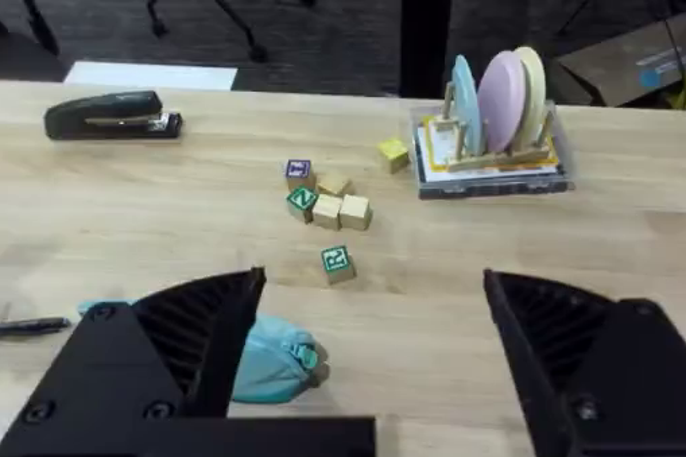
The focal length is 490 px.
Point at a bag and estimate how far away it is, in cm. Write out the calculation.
Position in the image: (270, 364)
Edges: (269, 402), (291, 323)
Size in the image = √((291 − 269)² + (402 − 323)²) = 82 px
Actual size ≈ 8.1 cm
Distance from the camera = focal length × actual size ÷ size in the image = 490 × 8.1 ÷ 82 = 48.4 cm
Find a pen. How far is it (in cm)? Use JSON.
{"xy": [7, 328], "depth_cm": 54.3}
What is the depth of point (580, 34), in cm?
211.6
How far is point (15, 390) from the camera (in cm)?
51.3
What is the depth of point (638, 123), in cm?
68.3
